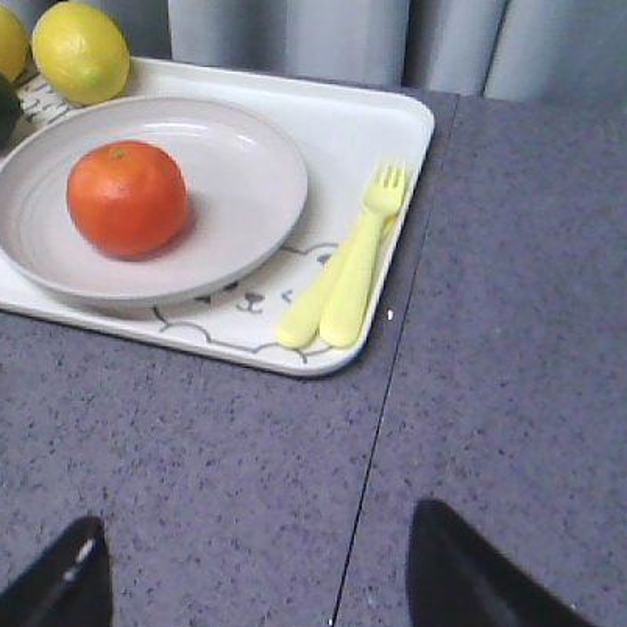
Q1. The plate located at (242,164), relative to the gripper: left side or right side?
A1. For the plate located at (242,164), it's left.

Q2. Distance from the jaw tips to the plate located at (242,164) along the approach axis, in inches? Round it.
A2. About 17 in.

